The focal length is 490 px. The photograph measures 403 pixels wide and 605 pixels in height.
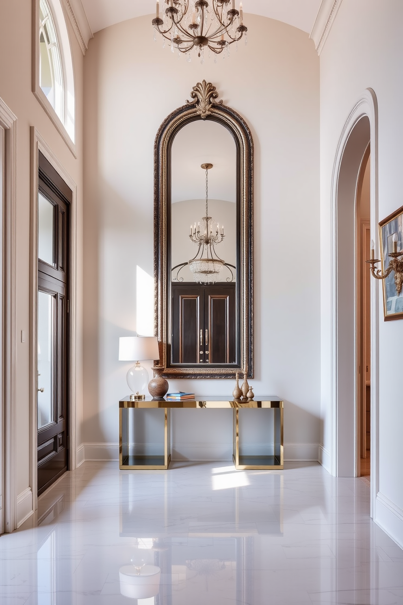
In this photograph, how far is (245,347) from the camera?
485cm

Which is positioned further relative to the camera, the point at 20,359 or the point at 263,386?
the point at 263,386

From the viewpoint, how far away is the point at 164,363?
16.0ft

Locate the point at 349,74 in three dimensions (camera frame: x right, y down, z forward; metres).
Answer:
(1.18, -1.82, 3.92)

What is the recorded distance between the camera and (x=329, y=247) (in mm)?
4598

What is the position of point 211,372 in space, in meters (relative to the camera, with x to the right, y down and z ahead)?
(0.10, 0.69, 4.86)

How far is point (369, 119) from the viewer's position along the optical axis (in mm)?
3391

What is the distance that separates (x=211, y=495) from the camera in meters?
3.72

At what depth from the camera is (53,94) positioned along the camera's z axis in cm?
432

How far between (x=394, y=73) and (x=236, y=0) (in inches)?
102

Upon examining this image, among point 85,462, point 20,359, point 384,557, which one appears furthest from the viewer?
point 85,462

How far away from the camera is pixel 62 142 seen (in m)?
4.25

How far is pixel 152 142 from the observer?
5016 mm

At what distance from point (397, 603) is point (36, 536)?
2.01 meters

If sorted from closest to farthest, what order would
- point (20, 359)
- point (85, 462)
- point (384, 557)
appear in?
point (384, 557) → point (20, 359) → point (85, 462)

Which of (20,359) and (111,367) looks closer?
(20,359)

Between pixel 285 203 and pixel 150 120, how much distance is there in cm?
162

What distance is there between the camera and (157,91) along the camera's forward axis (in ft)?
16.5

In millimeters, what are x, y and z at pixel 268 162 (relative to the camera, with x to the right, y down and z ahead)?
(682, -1420, 4984)

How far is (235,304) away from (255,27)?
9.34ft

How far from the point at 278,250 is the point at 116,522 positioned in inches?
116

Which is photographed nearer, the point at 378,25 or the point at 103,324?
the point at 378,25

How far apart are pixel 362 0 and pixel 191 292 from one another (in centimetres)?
280
